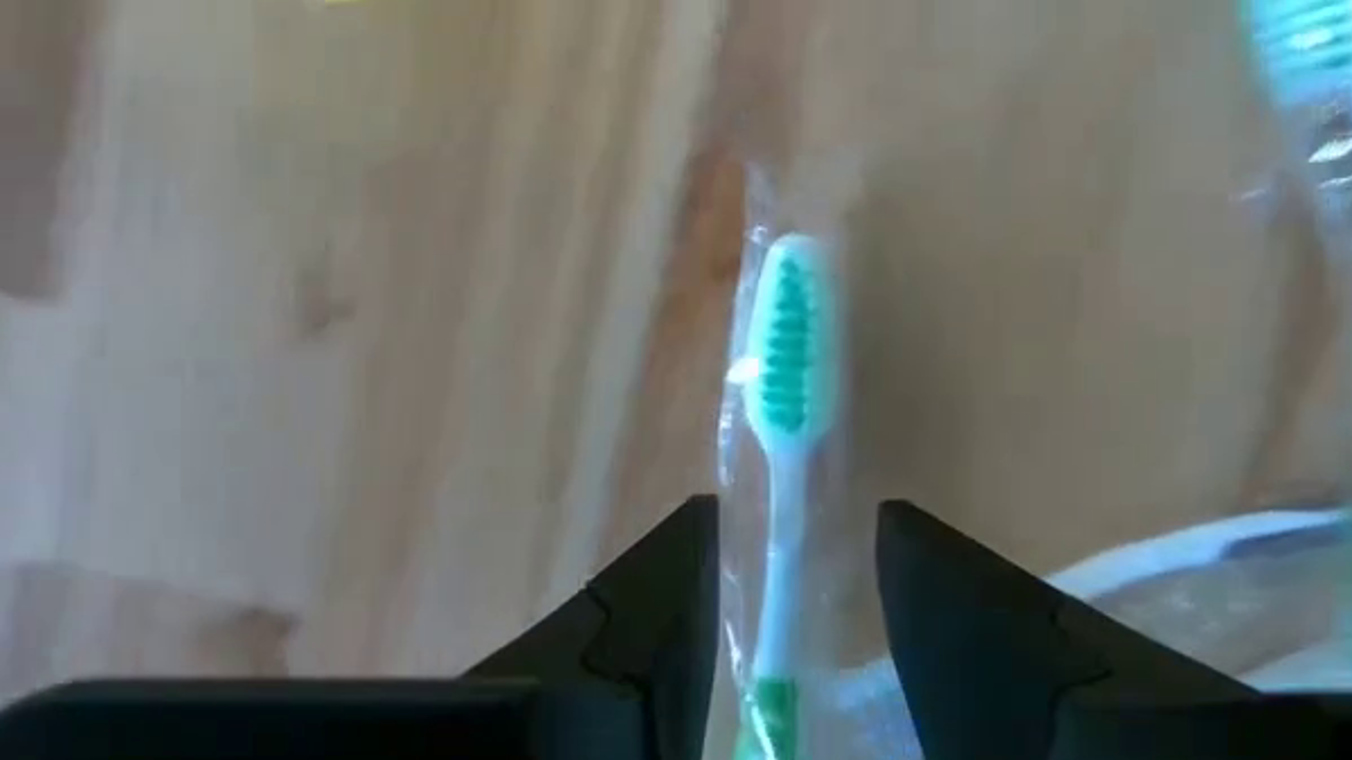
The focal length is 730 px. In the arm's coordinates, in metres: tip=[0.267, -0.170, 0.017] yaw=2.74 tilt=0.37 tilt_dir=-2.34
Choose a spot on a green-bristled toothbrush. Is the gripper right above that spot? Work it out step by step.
Green-bristled toothbrush: at (777, 485)
Where the gripper would land: (781, 527)
Offset right in the picture: about -0.001 m
Offset up in the picture: about 0.007 m
Picture right, in the arm's axes = (cos(yaw), sin(yaw)) = (cos(2.74), sin(2.74)) = (-0.920, 0.391)
Picture up, in the arm's axes = (-sin(yaw), cos(yaw)) = (-0.391, -0.920)
Move = offset right * picture right + offset up * picture up = -0.001 * (-0.920, 0.391) + 0.007 * (-0.391, -0.920) = (-0.002, -0.007) m
Target = tip + move = (0.267, -0.170) + (-0.002, -0.007) = (0.265, -0.177) m
Length of the move = sqrt((-0.002)^2 + (-0.007)^2) = 0.007 m
Lined up (within 0.02 m)? 0.007 < 0.02, so yes
